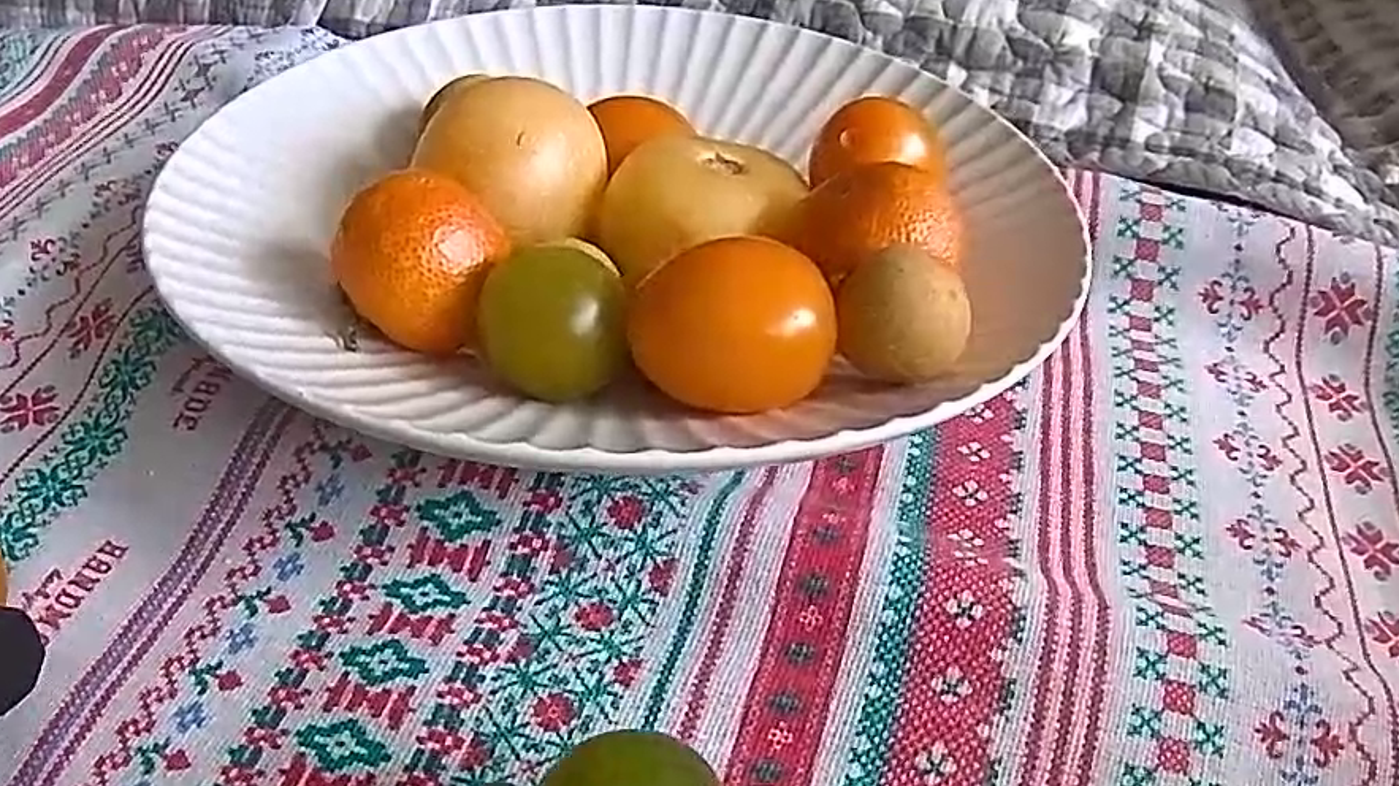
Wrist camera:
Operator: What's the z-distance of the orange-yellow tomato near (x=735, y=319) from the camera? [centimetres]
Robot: From the viewpoint of this photo, the orange-yellow tomato near (x=735, y=319) is 20.3 centimeters away.
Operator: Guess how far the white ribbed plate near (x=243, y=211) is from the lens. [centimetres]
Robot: Seen from the camera, the white ribbed plate near (x=243, y=211) lies at a depth of 25.6 centimeters.
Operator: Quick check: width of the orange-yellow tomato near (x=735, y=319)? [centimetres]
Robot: Side to side, the width of the orange-yellow tomato near (x=735, y=319) is about 3.7 centimeters.
